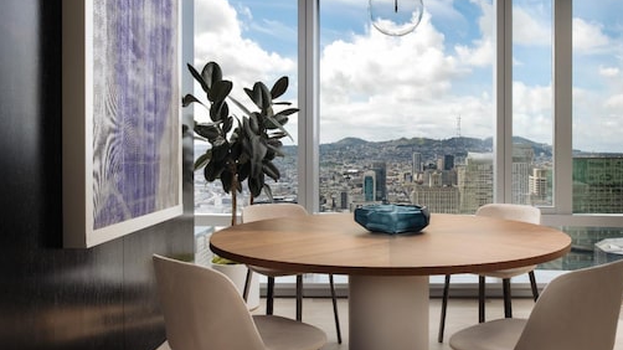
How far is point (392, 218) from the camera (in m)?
2.223
